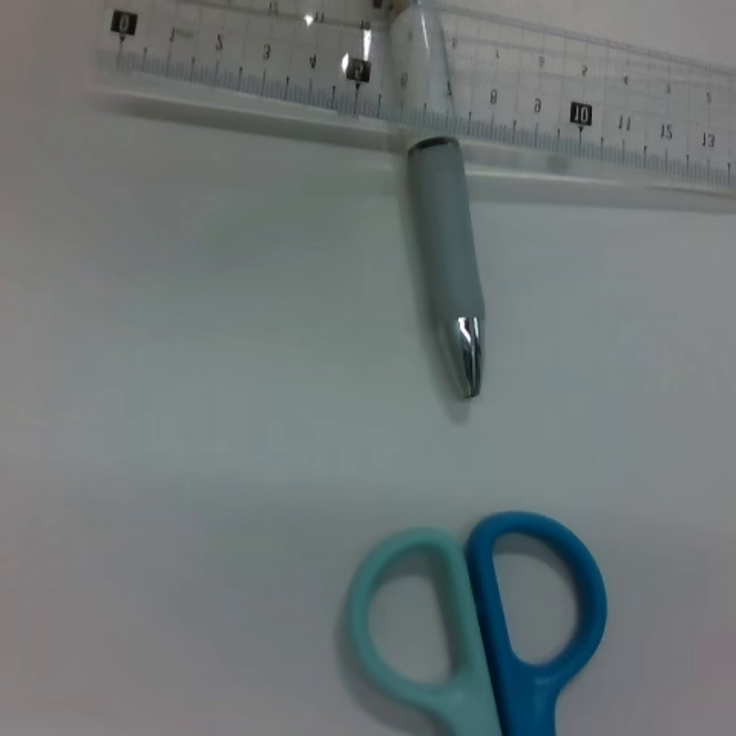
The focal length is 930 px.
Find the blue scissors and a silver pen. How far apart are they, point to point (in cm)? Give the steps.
Blue scissors: at (480, 621), depth ≈ 19.2 cm
Silver pen: at (442, 247), depth ≈ 20.4 cm
Offset in the image plane ≈ 7.8 cm
Depth offset = 20.4 − 19.2 = 1.2 cm
Distance = √(offset in the image plane² + depth offset²) = √(7.8² + 1.2²) = 7.9 cm
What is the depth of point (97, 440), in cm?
20.1
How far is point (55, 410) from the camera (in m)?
0.201
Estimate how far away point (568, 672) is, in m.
0.189
